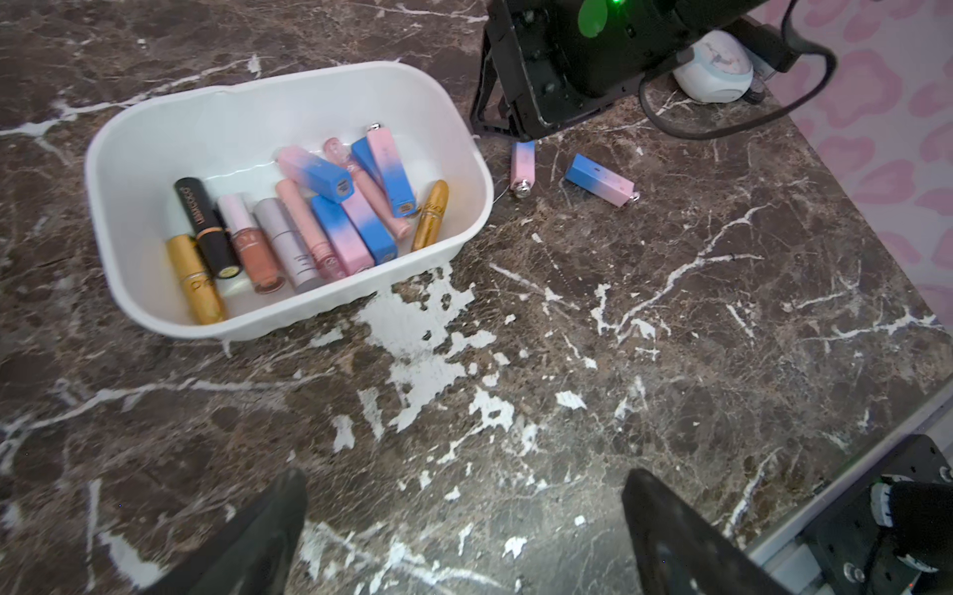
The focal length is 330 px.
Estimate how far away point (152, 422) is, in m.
0.222
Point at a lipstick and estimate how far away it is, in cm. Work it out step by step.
Position in the image: (196, 203)
Endpoints: (185, 178), (228, 277)
Span in the image = sqrt((228 - 185)^2 + (277 - 178)^2) = 108 px
True span: about 8.2 cm
Distance from the camera = focal length * true span / span in the image = 330 * 8.2 / 108 = 25.1 cm
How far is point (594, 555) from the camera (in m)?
0.250
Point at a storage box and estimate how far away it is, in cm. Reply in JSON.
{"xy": [213, 133], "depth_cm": 25.5}
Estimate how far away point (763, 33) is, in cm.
44.3
